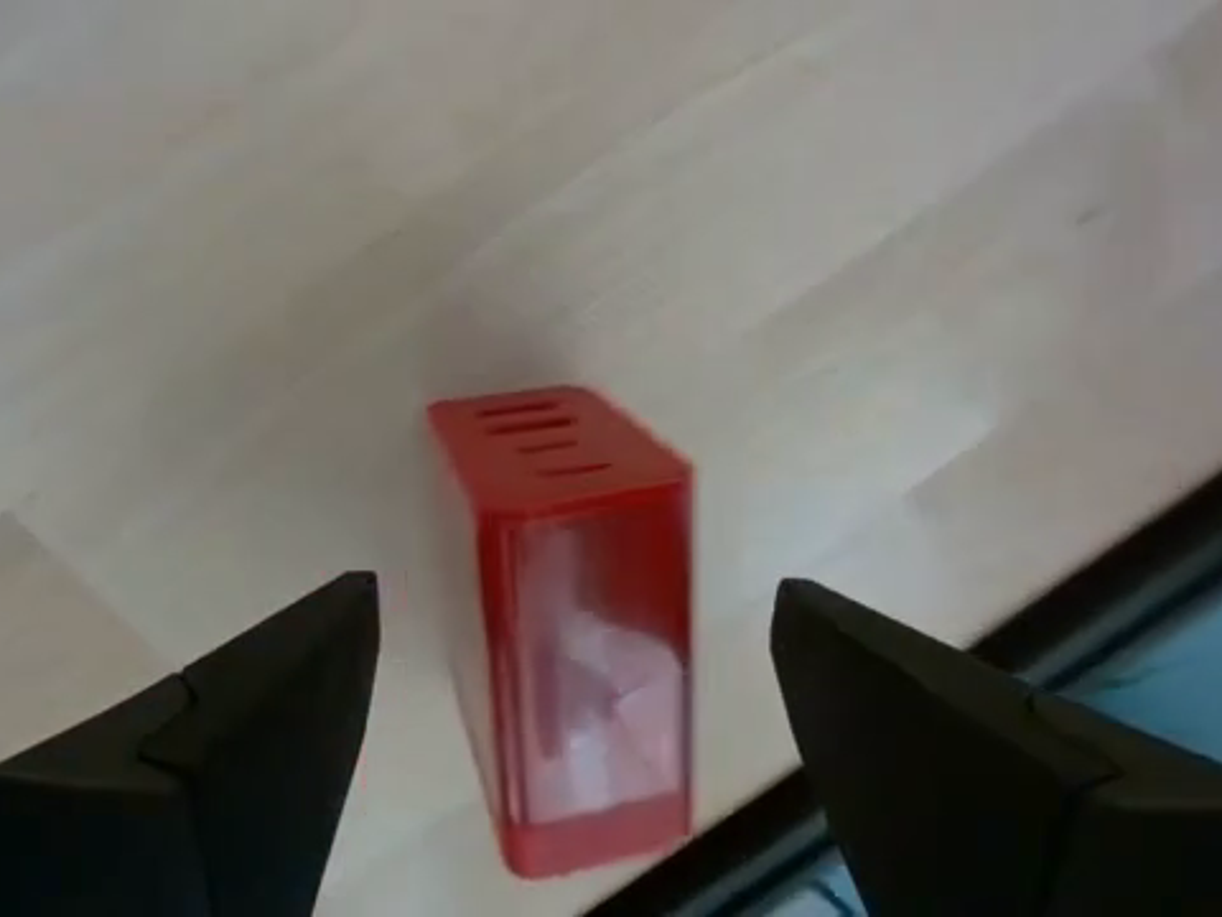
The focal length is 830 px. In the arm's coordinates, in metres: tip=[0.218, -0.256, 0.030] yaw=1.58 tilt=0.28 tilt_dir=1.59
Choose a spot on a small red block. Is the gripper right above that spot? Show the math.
Small red block: pixel (568, 625)
Going straight down, the gripper lands at: (572, 610)
Gap right in the image ≈ -0.004 m
Gap up in the image ≈ 0.002 m
Image right, in the arm's axes = (cos(yaw), sin(yaw)) = (cos(1.58), sin(1.58)) = (-0.009, 1.000)
Image up, in the arm's axes = (-sin(yaw), cos(yaw)) = (-1.000, -0.009)
Move = gap right × image right + gap up × image up = -0.004 × (-0.009, 1.000) + 0.002 × (-1.000, -0.009) = (-0.002, -0.004) m
Goal = tip + move = (0.218, -0.256) + (-0.002, -0.004) = (0.216, -0.260) m
Distance to move = √((-0.002)² + (-0.004)²) = 0.004 m
Lined up (within 0.02 m)? 0.004 < 0.02, so yes
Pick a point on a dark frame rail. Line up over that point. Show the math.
Dark frame rail: pixel (1177, 551)
Going straight down, the gripper lands at: (572, 610)
Gap right in the image ≈ 0.150 m
Gap up in the image ≈ -0.023 m, after correcting for the viewing angle (in raw pixels, the point is above the landing spot)
Image right, in the arm's axes = (cos(yaw), sin(yaw)) = (cos(1.58), sin(1.58)) = (-0.009, 1.000)
Image up, in the arm's axes = (-sin(yaw), cos(yaw)) = (-1.000, -0.009)
Move = gap right × image right + gap up × image up = 0.150 × (-0.009, 1.000) + (-0.023) × (-1.000, -0.009) = (0.022, 0.150) m
Goal = tip + move = (0.218, -0.256) + (0.022, 0.150) = (0.240, -0.106) m
Distance to move = √(0.022² + 0.150²) = 0.152 m
Lined up already (within 0.02 m)? 0.152 ≥ 0.02, so no
